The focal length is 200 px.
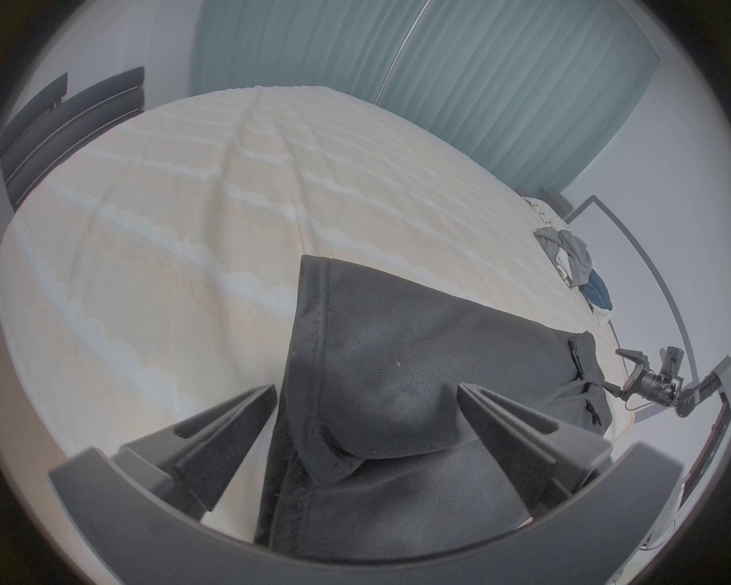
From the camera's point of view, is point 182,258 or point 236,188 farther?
point 236,188

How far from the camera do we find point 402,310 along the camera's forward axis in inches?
4.95

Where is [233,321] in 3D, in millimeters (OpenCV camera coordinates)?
(-69, 15, 93)

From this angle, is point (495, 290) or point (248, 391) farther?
point (495, 290)

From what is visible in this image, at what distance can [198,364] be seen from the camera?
0.075 m

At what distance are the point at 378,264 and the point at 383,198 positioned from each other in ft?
0.354

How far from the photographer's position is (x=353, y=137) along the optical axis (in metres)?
0.314

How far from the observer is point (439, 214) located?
25.9cm

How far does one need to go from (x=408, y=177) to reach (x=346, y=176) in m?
0.131

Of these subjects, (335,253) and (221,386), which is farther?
(335,253)

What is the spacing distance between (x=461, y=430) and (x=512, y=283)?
23.8 centimetres

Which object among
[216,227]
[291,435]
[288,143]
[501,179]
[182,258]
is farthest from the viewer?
[501,179]

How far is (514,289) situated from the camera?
24.2cm

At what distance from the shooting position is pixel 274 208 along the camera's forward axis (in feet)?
0.478

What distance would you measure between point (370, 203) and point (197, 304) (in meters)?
0.183

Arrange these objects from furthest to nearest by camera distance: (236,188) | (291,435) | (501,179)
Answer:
(501,179) > (236,188) > (291,435)

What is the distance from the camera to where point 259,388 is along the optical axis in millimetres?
80

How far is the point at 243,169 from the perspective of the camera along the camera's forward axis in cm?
15.5

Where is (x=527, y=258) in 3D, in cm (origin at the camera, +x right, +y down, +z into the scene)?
(35.2, -7.5, 34.8)

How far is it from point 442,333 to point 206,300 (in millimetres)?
148

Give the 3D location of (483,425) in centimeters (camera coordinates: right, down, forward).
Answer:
(5.1, 5.7, 6.7)

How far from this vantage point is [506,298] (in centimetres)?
21.8

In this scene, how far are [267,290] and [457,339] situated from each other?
131 millimetres
